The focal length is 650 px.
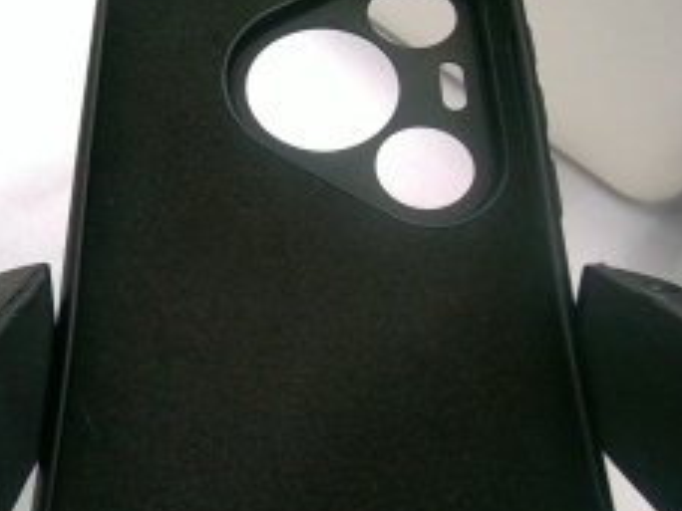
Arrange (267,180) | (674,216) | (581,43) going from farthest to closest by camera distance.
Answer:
(674,216)
(581,43)
(267,180)

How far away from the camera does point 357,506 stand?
0.080 metres

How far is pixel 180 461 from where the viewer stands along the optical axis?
0.079 meters

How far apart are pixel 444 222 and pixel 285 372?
1.32 inches

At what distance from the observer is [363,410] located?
86mm

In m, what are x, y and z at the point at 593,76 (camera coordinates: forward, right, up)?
(0.263, 0.093, 0.067)

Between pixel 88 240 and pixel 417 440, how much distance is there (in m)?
0.054

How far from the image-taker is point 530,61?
0.111 meters

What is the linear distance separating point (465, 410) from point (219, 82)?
0.065m

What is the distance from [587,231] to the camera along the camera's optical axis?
26.6 centimetres

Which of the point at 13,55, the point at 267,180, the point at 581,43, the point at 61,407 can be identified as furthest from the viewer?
the point at 581,43

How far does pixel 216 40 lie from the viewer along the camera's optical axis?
0.112m

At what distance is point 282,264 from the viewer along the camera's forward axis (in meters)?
0.095

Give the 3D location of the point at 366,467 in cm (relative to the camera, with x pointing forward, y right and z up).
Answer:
(8.3, 0.3, -2.7)

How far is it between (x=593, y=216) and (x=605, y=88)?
0.048 meters

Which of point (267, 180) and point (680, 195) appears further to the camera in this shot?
point (680, 195)

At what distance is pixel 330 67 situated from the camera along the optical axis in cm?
28.4

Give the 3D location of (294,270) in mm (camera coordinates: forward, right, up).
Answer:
(94, -7, -2)

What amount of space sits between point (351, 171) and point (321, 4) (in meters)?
0.038

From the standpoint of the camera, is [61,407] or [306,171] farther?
[306,171]

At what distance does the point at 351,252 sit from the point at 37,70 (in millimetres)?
187

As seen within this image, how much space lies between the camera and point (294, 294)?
0.303ft

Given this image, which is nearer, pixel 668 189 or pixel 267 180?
pixel 267 180
